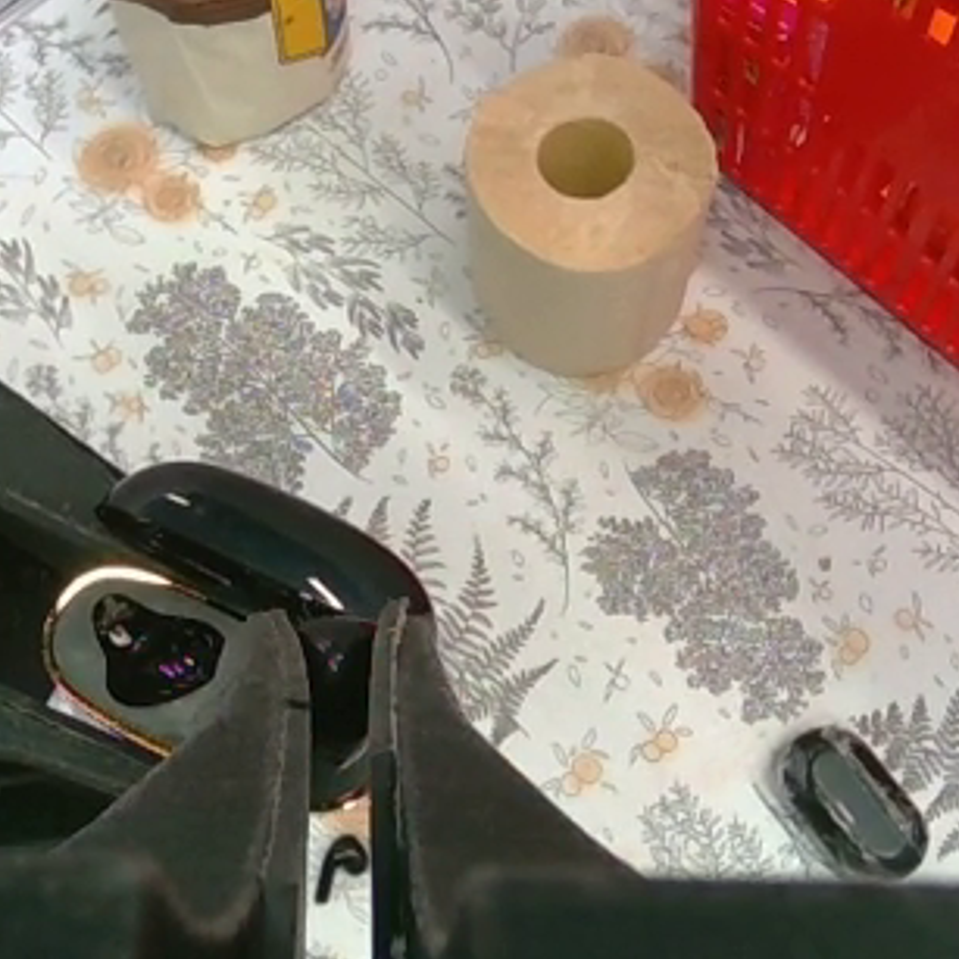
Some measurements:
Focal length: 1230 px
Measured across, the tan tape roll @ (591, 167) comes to 9.6 cm.
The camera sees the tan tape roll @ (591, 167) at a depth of 53.0 cm.
